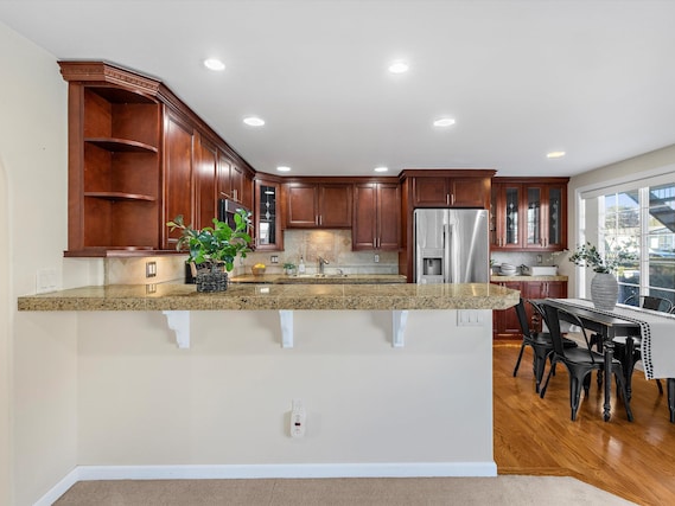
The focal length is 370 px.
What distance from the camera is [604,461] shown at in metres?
2.23

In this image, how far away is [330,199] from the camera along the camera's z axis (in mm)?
5036

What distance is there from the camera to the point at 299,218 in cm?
505

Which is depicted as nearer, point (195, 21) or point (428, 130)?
point (195, 21)

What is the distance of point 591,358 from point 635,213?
7.72 ft

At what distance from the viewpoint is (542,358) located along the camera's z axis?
3282mm

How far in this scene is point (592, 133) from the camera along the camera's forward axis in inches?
124

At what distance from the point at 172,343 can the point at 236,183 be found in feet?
7.49

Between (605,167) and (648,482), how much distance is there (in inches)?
147

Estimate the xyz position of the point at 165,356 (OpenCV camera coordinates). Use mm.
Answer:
(-948, 569, 2025)

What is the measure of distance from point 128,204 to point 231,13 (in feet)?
4.23

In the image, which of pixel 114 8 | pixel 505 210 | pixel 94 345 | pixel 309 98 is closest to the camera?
pixel 114 8

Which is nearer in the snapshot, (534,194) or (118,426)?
(118,426)

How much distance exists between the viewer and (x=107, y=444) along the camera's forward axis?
204cm

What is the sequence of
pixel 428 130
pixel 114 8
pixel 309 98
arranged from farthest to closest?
pixel 428 130, pixel 309 98, pixel 114 8

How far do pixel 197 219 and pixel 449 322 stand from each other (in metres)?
1.92

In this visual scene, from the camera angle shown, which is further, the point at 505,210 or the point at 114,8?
the point at 505,210

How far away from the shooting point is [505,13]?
1543 millimetres

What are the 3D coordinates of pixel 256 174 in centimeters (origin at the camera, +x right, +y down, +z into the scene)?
(-104, -101, 473)

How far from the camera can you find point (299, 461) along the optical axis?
2048 mm

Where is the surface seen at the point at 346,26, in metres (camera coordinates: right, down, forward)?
(0.04, -1.02, 1.65)

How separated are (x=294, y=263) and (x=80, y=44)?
12.5ft

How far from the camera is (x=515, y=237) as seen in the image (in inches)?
206
